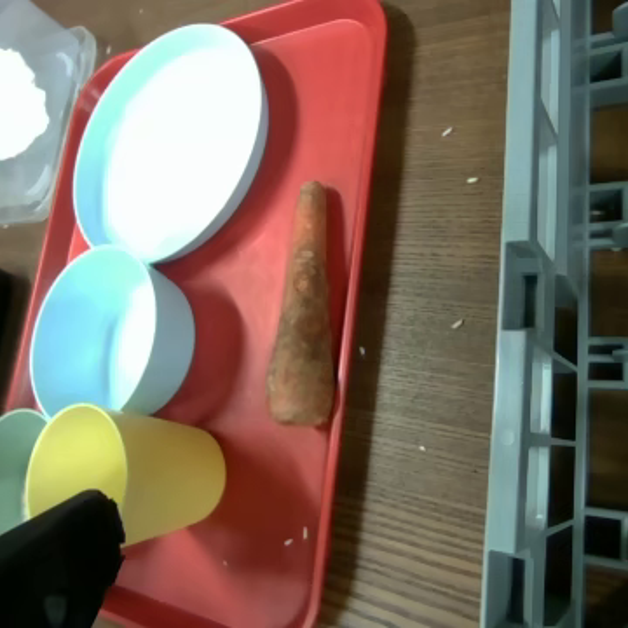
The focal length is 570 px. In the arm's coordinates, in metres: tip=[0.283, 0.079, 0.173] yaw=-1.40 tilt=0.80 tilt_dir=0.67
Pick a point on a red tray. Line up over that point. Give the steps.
Red tray: pixel (220, 574)
Spot straight below the gripper: (495, 495)
Offset right in the image ≈ -0.188 m
Offset up in the image ≈ -0.055 m
Image right, in the arm's axes = (cos(yaw), sin(yaw)) = (cos(-1.40), sin(-1.40)) = (0.170, -0.985)
Image up, in the arm's axes = (-sin(yaw), cos(yaw)) = (0.985, 0.170)
Move = offset right × image right + offset up × image up = -0.188 × (0.170, -0.985) + (-0.055) × (0.985, 0.170) = (-0.086, 0.176) m
Target = tip + move = (0.283, 0.079) + (-0.086, 0.176) = (0.197, 0.255) m
Distance to move = √((-0.086)² + 0.176²) = 0.196 m
Already lined up (within 0.02 m)? 0.196 ≥ 0.02, so no
